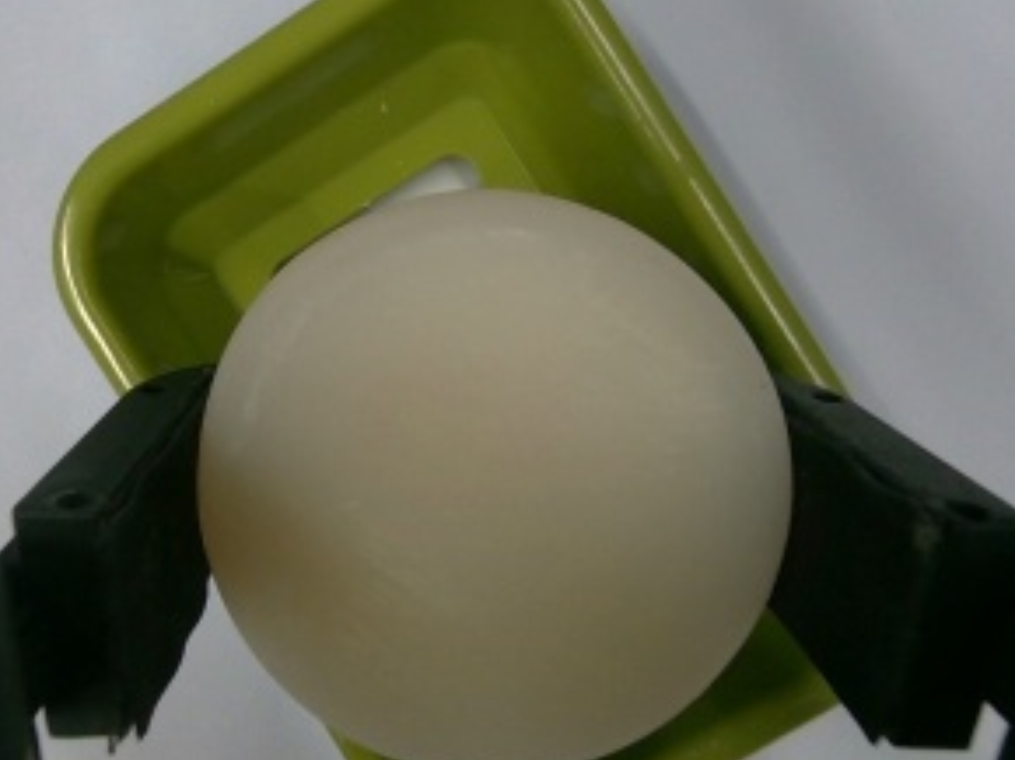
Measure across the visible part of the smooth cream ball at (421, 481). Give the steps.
Real size: about 6.0 cm
Edges: (201, 481), (789, 481)
Size in pixels = 789 - 201 = 588 px
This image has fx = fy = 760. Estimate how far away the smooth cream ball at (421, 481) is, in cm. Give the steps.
Distance = focal length * real size / size in pixels = 760 * 6.0 / 588 = 7.8 cm
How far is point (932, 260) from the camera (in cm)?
13.9
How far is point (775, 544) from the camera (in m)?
0.079
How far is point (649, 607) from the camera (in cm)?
7.4
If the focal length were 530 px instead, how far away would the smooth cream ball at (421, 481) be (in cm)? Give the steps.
Distance = focal length * real size / size in pixels = 530 * 6.0 / 588 = 5.4 cm
